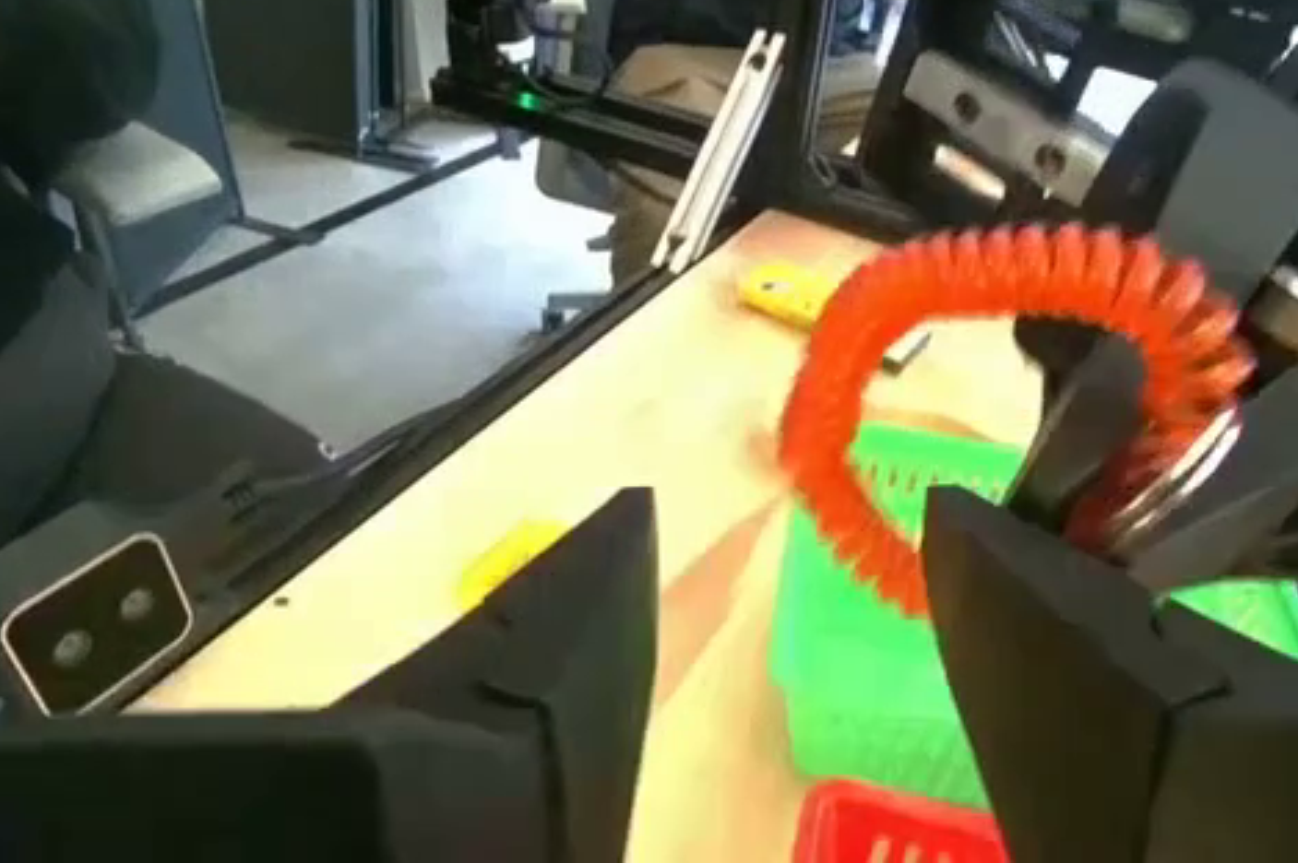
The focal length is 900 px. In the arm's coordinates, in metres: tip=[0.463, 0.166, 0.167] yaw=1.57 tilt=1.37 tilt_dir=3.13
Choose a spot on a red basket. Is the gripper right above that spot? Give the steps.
Red basket: pixel (862, 822)
Going straight down, the gripper lands: below the picture
Offset right in the picture: about 0.030 m
Offset up in the picture: about 0.033 m
Picture right, in the arm's axes = (cos(yaw), sin(yaw)) = (cos(1.57), sin(1.57)) = (0.001, 1.000)
Picture up, in the arm's axes = (-sin(yaw), cos(yaw)) = (-1.000, 0.001)
Move = offset right * picture right + offset up * picture up = 0.030 * (0.001, 1.000) + 0.033 * (-1.000, 0.001) = (-0.033, 0.030) m
New position = tip + move = (0.463, 0.166) + (-0.033, 0.030) = (0.430, 0.196) m
Length of the move = sqrt((-0.033)^2 + 0.030^2) = 0.045 m
Lined up (within 0.02 m)? 0.045 >= 0.02, so no
